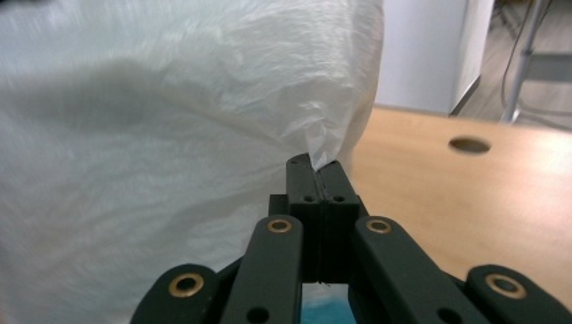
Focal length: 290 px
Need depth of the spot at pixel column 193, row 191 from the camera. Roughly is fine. 16 centimeters
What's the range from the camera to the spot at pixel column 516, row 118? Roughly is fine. 166 centimeters
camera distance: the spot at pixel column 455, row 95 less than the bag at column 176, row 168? no
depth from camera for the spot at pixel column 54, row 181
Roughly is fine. 17 centimeters
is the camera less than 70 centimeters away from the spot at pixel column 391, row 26 no
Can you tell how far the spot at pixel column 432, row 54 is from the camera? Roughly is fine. 159 centimeters
